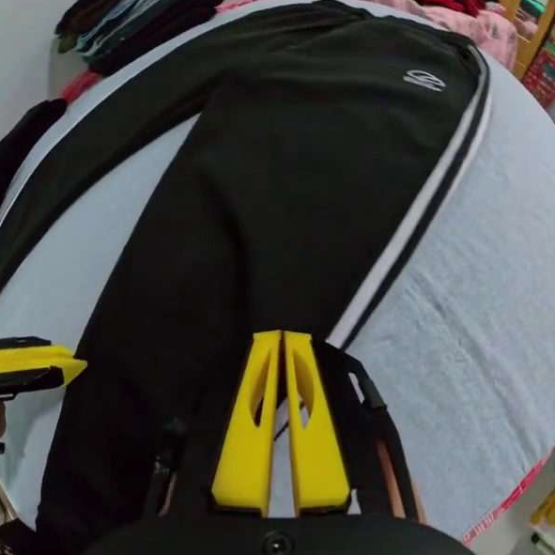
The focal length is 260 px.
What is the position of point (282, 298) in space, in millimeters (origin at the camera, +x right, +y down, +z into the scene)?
(3, 15, 189)

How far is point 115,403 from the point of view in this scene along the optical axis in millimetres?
185

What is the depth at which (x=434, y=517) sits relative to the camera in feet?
0.391

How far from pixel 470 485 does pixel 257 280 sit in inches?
9.36

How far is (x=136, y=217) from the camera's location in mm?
249

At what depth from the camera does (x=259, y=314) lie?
0.618 feet

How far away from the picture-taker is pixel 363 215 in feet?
0.666

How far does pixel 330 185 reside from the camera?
21.7 centimetres

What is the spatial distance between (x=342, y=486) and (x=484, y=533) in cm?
22.9

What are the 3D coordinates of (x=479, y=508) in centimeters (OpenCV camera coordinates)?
(16.8, 17.3, 11.3)

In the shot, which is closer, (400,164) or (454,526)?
(454,526)

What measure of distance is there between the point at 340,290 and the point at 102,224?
10.10 inches

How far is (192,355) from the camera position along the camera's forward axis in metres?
0.187

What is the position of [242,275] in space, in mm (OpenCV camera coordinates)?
(-26, -2, 201)

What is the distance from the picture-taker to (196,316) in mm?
196

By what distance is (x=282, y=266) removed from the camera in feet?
0.648

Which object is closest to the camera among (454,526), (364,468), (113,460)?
(364,468)

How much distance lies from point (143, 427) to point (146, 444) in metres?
0.015

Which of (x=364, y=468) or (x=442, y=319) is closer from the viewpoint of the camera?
(x=364, y=468)

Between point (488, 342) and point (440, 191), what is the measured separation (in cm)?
13.0

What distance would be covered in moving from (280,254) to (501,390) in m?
0.208

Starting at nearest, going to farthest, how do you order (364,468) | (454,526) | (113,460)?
(364,468) < (454,526) < (113,460)

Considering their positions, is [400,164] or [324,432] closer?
[324,432]
